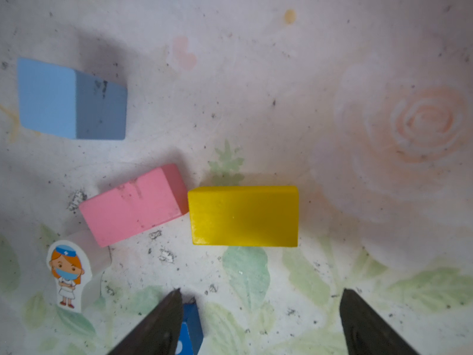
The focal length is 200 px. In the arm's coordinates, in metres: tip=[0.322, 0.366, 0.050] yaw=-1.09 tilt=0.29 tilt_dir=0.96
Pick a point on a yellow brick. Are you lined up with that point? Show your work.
Yellow brick: at (244, 215)
Going straight down, the gripper lands at: (267, 259)
Gap right in the image ~ -0.012 m
Gap up in the image ~ 0.032 m
Image right, in the arm's axes = (cos(yaw), sin(yaw)) = (cos(-1.09), sin(-1.09)) = (0.462, -0.887)
Image up, in the arm's axes = (-sin(yaw), cos(yaw)) = (0.887, 0.462)
Move = gap right * image right + gap up * image up = -0.012 * (0.462, -0.887) + 0.032 * (0.887, 0.462) = (0.023, 0.025) m
Goal = tip + move = (0.322, 0.366) + (0.023, 0.025) = (0.345, 0.391) m
Distance to move = sqrt(0.023**2 + 0.025**2) = 0.034 m
Lined up (within 0.02 m)? 0.034 >= 0.02, so no
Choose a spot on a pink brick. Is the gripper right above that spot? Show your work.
Pink brick: at (133, 206)
Going straight down, the gripper lands at: (267, 259)
Gap right in the image ~ -0.076 m
Gap up in the image ~ 0.035 m
Image right, in the arm's axes = (cos(yaw), sin(yaw)) = (cos(-1.09), sin(-1.09)) = (0.462, -0.887)
Image up, in the arm's axes = (-sin(yaw), cos(yaw)) = (0.887, 0.462)
Move = gap right * image right + gap up * image up = -0.076 * (0.462, -0.887) + 0.035 * (0.887, 0.462) = (-0.004, 0.084) m
Goal = tip + move = (0.322, 0.366) + (-0.004, 0.084) = (0.318, 0.450) m
Distance to move = sqrt((-0.004)**2 + 0.084**2) = 0.084 m
Lined up (within 0.02 m)? 0.084 >= 0.02, so no
